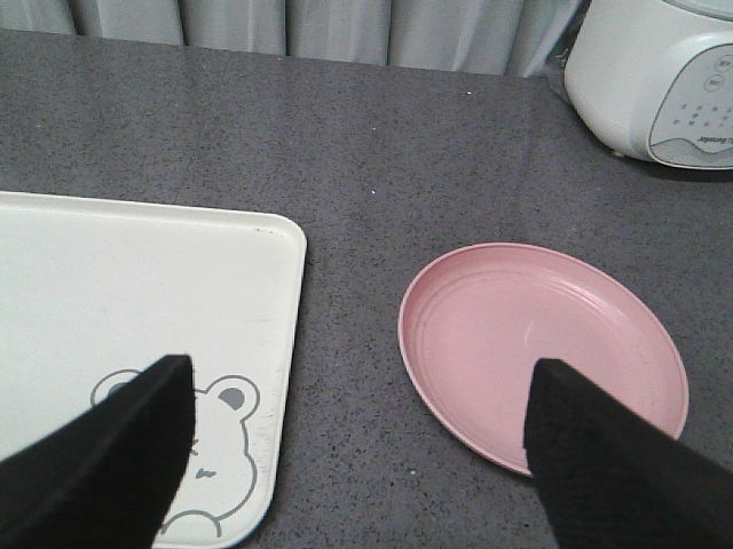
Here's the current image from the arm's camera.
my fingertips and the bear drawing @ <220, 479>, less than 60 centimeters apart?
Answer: yes
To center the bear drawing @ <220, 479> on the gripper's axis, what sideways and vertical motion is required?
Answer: left by 8.1 centimeters, then down by 16.9 centimeters
